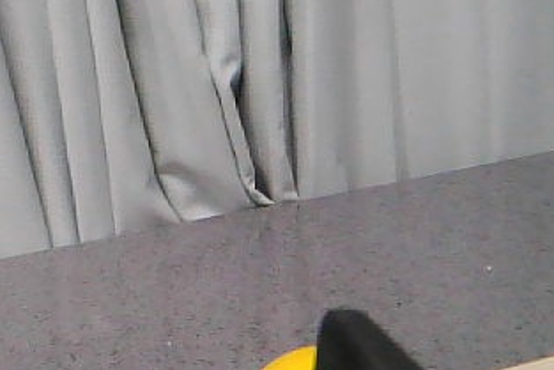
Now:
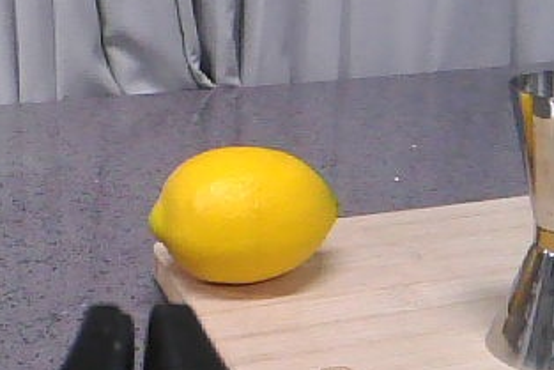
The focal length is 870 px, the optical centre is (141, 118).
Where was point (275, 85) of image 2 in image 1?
[333, 196]
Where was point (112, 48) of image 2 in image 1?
[166, 176]
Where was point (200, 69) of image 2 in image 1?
[256, 188]
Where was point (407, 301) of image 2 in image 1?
out of view
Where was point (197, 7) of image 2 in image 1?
[247, 129]
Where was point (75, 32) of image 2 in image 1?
[128, 168]
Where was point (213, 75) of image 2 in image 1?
[269, 191]
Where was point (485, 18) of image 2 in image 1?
[542, 103]
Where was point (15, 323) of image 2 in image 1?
out of view
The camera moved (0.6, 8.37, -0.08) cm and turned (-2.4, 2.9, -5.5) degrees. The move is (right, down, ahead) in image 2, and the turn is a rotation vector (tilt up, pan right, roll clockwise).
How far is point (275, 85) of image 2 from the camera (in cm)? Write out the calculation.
Same point in image 1: (333, 196)
Lens distortion: small
Corrected for the turn = (333, 196) rotated by (2.4, -2.9, 5.5) degrees = (280, 175)
Disparity in y = 175 - 85 = 90 px
Pixels from centre = 175 - 118 = 57 px
Depth = (focal length · move down - pixels from centre · move ahead) / disparity = (870 · 8.37 - 57 · (-0.08)) / 90 = (7281.9 - (-4.56)) / 90 = 7286.46 / 90 = 81.0 cm
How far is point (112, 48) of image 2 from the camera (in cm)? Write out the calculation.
Same point in image 1: (166, 176)
Lens distortion: small
Corrected for the turn = (166, 176) rotated by (2.4, -2.9, 5.5) degrees = (118, 140)
Disparity in y = 140 - 48 = 92 px
Pixels from centre = 140 - 118 = 22 px
Depth = (focal length · move down - pixels from centre · move ahead) / disparity = (870 · 8.37 - 22 · (-0.08)) / 92 = (7281.9 - (-1.76)) / 92 = 7283.66 / 92 = 79.2 cm
